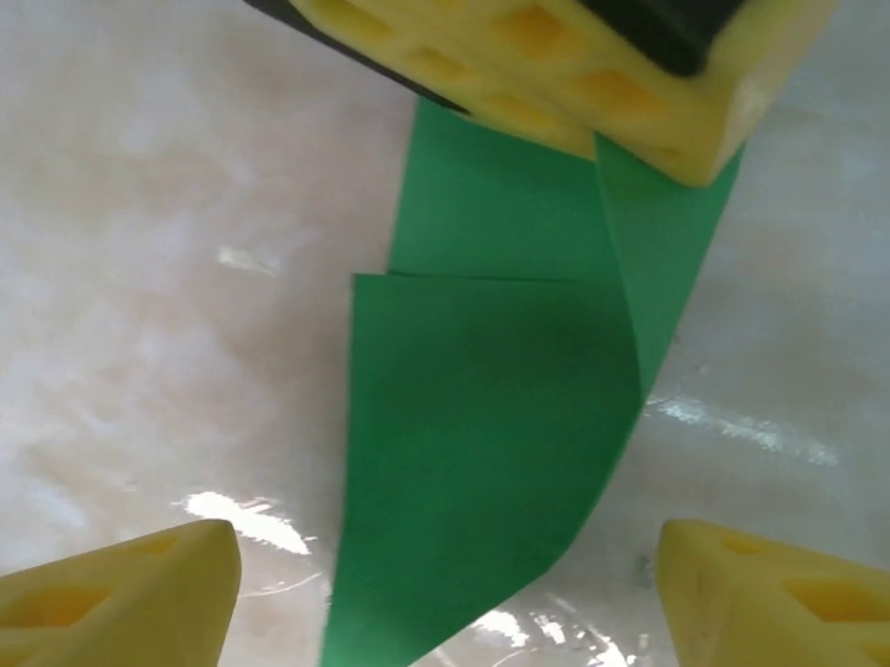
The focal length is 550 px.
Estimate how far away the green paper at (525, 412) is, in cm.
11.7
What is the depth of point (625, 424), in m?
0.113
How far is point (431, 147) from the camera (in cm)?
11.8
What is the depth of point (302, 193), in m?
0.121
